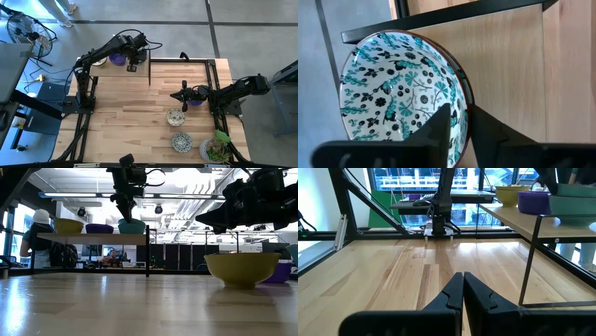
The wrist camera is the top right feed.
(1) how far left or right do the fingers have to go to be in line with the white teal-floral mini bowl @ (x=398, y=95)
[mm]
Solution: Should be 59 millimeters left.
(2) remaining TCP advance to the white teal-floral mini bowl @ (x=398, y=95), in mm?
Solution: 41 millimeters along the approach axis.
